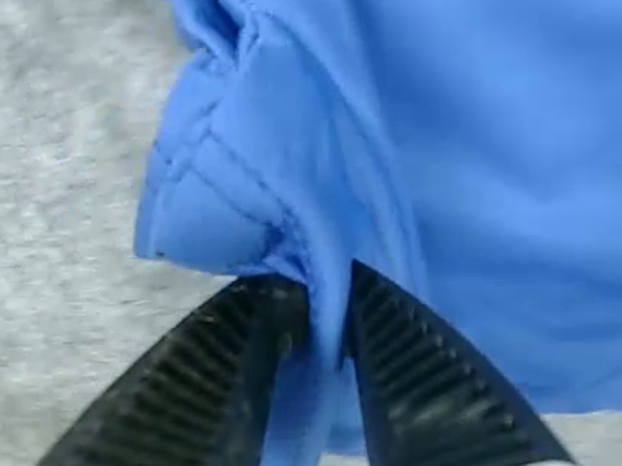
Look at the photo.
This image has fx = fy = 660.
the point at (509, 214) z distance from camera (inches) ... 7
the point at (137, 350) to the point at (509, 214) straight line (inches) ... 5
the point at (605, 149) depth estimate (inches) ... 6
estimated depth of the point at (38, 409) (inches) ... 9
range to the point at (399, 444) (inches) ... 3
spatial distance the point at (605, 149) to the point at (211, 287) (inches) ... 4
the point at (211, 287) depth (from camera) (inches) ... 8
